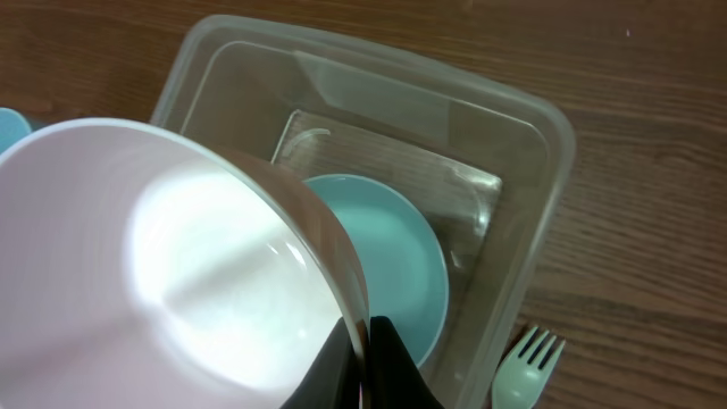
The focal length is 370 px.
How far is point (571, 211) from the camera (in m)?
0.218
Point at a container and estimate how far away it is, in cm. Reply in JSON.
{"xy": [261, 72], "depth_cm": 21.0}
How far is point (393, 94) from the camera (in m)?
0.179
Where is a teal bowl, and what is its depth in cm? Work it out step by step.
Position in the image: (387, 227)
Edge pixels: (355, 177), (436, 343)
Size in the image = √((436 − 355)² + (343 − 177)²) = 185 px
True size ≈ 9.2 cm
Depth = focal length × true size ÷ size in the image = 370 × 9.2 ÷ 185 = 18.4 cm
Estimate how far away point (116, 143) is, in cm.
10.5
